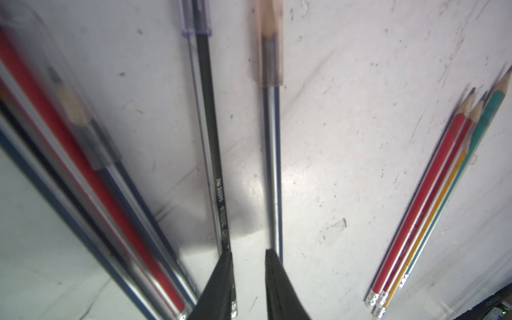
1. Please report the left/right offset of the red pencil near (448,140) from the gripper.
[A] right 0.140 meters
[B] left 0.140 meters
A
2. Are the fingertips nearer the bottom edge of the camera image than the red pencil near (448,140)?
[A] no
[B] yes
B
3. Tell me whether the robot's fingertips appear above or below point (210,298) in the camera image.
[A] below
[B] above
B
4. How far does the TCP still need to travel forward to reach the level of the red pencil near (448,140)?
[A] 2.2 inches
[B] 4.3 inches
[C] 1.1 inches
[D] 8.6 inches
A
